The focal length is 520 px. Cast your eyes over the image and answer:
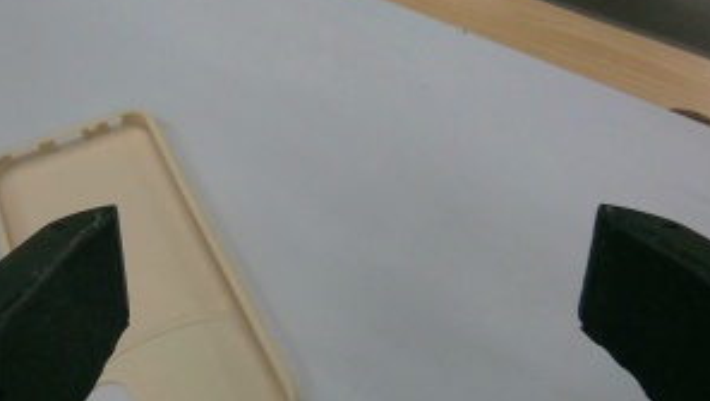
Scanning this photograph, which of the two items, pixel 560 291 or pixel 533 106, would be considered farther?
pixel 533 106

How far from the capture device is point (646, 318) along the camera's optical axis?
0.279ft

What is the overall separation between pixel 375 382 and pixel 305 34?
206 millimetres

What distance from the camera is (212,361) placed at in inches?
7.59

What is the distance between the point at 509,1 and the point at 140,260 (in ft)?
1.04

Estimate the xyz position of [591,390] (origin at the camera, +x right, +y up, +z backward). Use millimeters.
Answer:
(89, -72, -207)

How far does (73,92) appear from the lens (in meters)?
0.26

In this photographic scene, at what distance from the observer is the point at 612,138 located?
0.945 ft

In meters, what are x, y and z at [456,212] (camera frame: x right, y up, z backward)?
(0.046, -0.005, -0.248)

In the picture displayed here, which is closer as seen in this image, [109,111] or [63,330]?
[63,330]

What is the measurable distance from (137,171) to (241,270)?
7.3 cm

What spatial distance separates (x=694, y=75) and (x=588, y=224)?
184 millimetres

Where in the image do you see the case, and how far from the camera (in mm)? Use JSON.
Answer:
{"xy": [161, 303], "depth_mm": 203}

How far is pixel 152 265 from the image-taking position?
8.35 inches

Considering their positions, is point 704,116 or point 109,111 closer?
point 109,111

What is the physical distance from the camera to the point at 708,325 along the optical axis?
74 millimetres

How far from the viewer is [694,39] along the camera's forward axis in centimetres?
146.0

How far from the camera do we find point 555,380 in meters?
0.21
